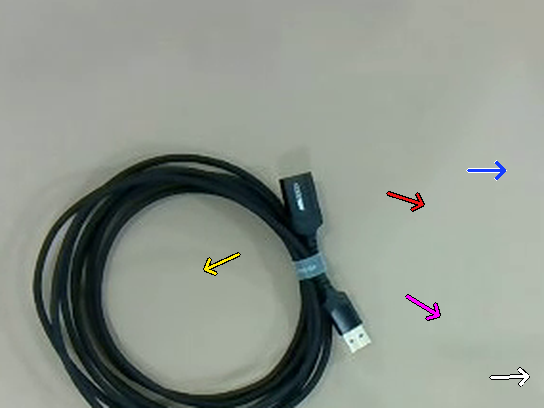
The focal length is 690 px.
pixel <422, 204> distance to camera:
16.1 inches
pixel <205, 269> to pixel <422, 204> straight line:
5.3 inches
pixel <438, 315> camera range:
15.9 inches
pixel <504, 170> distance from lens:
16.7 inches
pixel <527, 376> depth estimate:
16.2 inches
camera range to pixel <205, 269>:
14.9 inches
